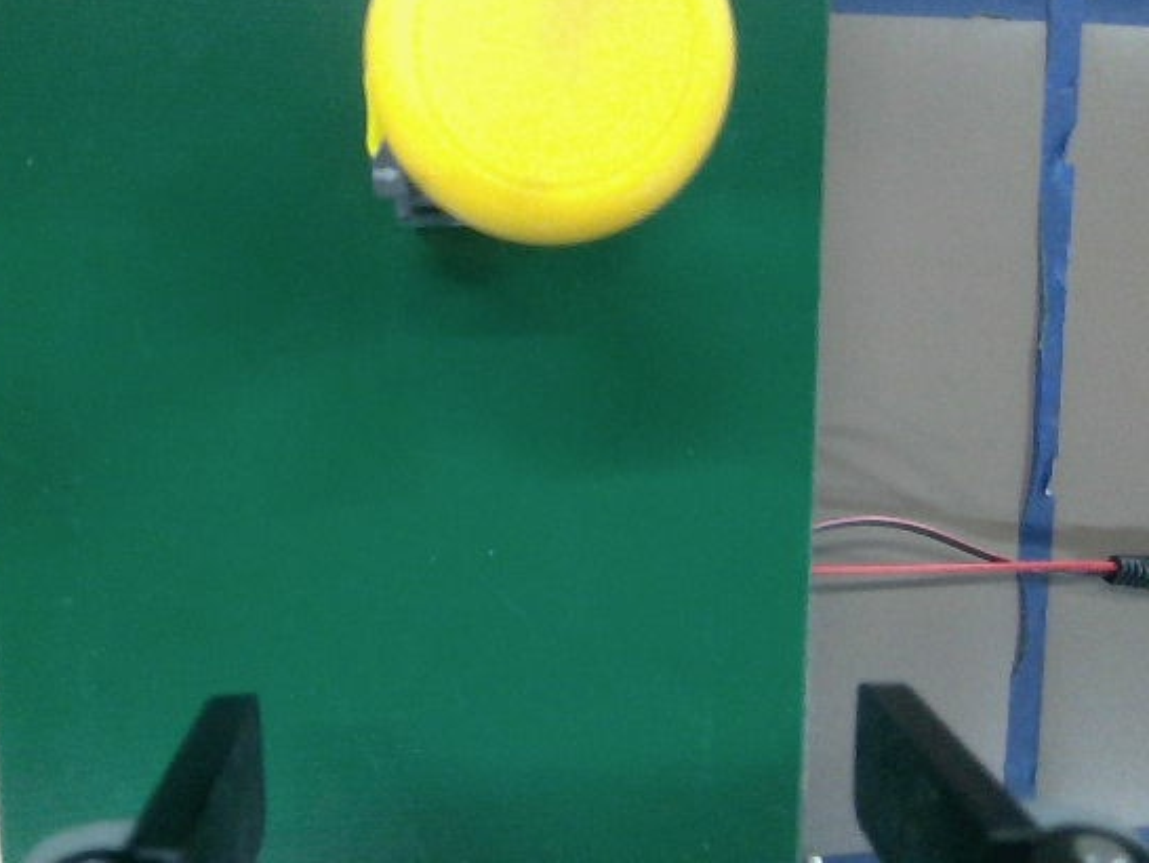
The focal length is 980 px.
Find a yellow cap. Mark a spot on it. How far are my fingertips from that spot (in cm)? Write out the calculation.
Where the fingertips would meet: pixel (551, 710), depth ≈ 16.0 cm
Yellow cap: pixel (548, 36), depth ≈ 11.7 cm
Ahead = object depth - fingertip depth = 11.7 - 16.0 = -4.3 cm
Right of the fingertips ≈ -0.4 cm
Down from the fingertips ≈ -9.6 cm
Distance = √(ahead² + right² + down²) = √((-4.3)² + (-0.4)² + (-9.6)²) = 10.5 cm
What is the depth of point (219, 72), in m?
0.164
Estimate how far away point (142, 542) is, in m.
0.170
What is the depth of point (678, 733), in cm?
18.5
